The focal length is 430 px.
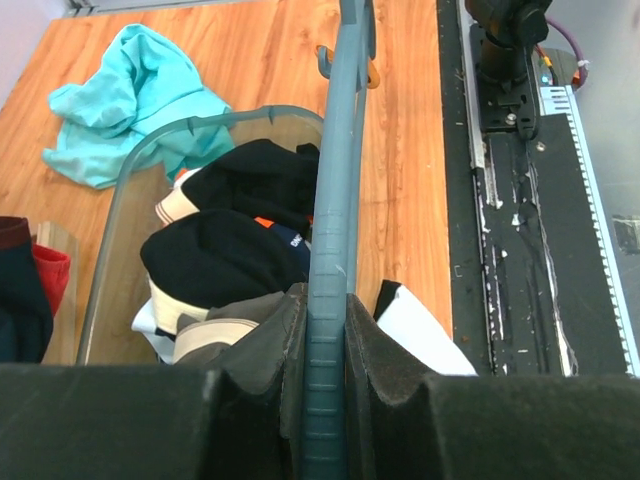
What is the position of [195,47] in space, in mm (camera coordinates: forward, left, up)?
(712, 204, 316)

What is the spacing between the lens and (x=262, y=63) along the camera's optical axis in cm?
66.6

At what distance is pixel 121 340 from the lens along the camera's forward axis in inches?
17.22

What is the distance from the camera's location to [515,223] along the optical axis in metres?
0.473

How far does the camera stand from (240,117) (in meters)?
0.511

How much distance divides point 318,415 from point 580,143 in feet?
1.737

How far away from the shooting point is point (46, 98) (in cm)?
71.0

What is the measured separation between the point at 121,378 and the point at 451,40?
0.696 m

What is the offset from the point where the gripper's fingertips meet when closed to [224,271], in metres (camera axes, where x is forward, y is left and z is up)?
(0.238, 0.087, -0.008)

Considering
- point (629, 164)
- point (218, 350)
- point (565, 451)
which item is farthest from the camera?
point (629, 164)

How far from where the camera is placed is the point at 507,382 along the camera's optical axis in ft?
0.111

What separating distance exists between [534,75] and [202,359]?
1.764 ft

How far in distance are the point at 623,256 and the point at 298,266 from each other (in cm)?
33.3

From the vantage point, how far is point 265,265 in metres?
0.402

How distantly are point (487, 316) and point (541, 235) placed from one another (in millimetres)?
110

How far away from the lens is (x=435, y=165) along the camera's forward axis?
1.728 feet

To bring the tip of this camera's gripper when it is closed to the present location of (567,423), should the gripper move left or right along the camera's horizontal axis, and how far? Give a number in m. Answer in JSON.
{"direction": "right", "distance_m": 0.016}

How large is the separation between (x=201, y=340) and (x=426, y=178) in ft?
1.060

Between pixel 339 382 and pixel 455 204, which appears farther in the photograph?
pixel 455 204

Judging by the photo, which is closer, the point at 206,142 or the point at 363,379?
the point at 363,379

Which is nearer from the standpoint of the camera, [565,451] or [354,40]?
[565,451]

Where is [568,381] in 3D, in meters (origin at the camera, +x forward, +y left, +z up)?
(0.034, -0.020, -0.011)

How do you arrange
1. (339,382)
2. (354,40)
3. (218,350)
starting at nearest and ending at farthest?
(339,382), (354,40), (218,350)

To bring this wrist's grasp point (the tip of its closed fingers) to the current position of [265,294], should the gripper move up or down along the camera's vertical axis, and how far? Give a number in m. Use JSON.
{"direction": "down", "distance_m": 0.030}

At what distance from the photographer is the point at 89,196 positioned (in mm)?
595

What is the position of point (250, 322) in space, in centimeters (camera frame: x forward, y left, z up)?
(35.7, 5.7, -6.8)

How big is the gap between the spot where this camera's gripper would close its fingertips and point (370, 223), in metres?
0.361
